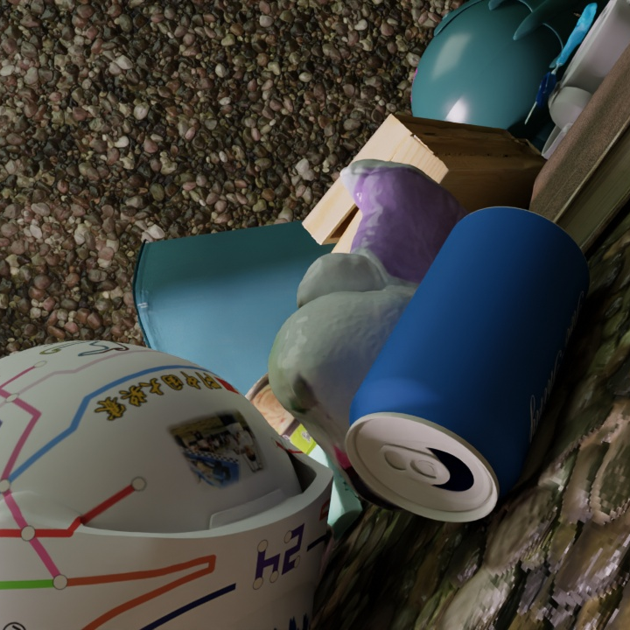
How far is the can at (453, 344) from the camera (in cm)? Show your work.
Edge pixels: (518, 208), (409, 511)
Real size ≈ 15.3 cm
Apparent size = √((518 - 409)² + (511 - 208)²) = 322 px
Focal length ≈ 800 px
Distance from the camera = focal length · real size / apparent size = 800 · 15.3 / 322 = 38.0 cm
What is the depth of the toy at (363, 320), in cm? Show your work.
Edge pixels: (427, 175), (352, 487)
Real size ≈ 19.2 cm
Apparent size = √((427 - 352)² + (487 - 175)²) = 321 px
Distance from the camera = focal length · real size / apparent size = 800 · 19.2 / 321 = 47.9 cm
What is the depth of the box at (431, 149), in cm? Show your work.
Edge pixels: (303, 221), (544, 160)
Real size ≈ 22.4 cm
Apparent size = √((544 - 303)² + (221 - 160)²) = 249 px
Distance from the camera = focal length · real size / apparent size = 800 · 22.4 / 249 = 72.0 cm
